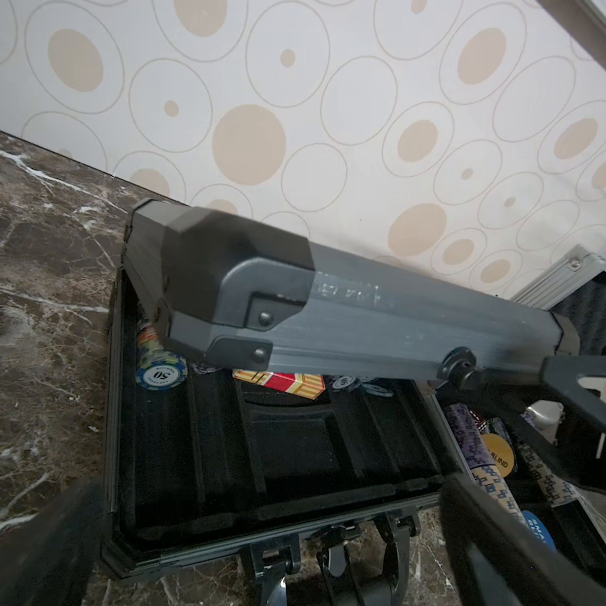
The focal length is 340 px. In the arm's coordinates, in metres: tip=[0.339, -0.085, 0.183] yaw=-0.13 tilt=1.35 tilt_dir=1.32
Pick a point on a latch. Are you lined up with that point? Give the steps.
Latch: at (272, 580)
Spot straight below the gripper: below the image
Gap right in the image ≈ 0.075 m
Gap up in the image ≈ 0.014 m
Image right, in the arm's axes = (cos(yaw), sin(yaw)) = (cos(-0.13), sin(-0.13)) = (0.992, -0.130)
Image up, in the arm's axes = (-sin(yaw), cos(yaw)) = (0.130, 0.992)
Move = gap right · image right + gap up · image up = 0.075 · (0.992, -0.130) + 0.014 · (0.130, 0.992) = (0.076, 0.004) m
Goal = tip + move = (0.339, -0.085) + (0.076, 0.004) = (0.415, -0.081) m
Distance to move = √(0.076² + 0.004²) = 0.076 m
Lined up (within 0.02 m)? 0.076 ≥ 0.02, so no
